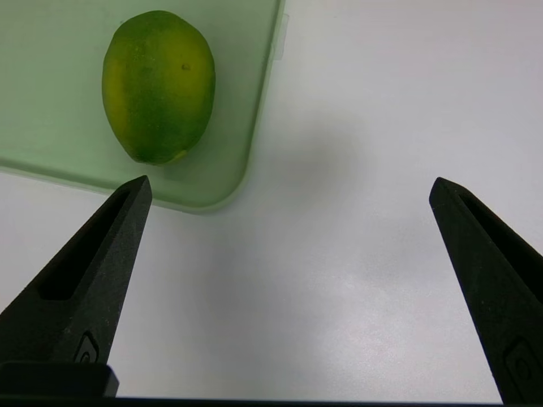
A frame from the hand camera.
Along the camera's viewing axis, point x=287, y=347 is 245 mm out.
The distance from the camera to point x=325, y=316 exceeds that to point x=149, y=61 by 62 mm.
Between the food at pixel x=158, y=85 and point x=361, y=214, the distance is 145 mm.
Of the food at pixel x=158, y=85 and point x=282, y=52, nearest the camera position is the food at pixel x=158, y=85.
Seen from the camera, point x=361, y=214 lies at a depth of 241 mm.
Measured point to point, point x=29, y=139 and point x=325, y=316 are 239 mm apart.
